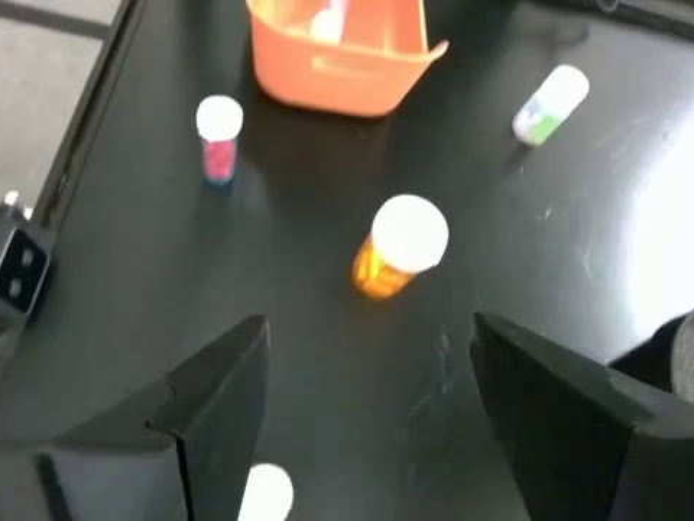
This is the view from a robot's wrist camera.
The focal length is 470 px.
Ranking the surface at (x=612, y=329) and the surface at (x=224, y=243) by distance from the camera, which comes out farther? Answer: The surface at (x=612, y=329) is the more distant one.
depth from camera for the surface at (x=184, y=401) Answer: Roughly 6.6 cm.
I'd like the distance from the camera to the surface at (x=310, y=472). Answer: The surface at (x=310, y=472) sits about 26.8 cm away.
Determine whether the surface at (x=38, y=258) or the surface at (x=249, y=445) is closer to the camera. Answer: The closer one is the surface at (x=249, y=445).
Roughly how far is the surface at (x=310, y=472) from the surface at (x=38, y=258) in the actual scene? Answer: Around 19.7 cm.
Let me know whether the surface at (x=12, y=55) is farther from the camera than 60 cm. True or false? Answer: true
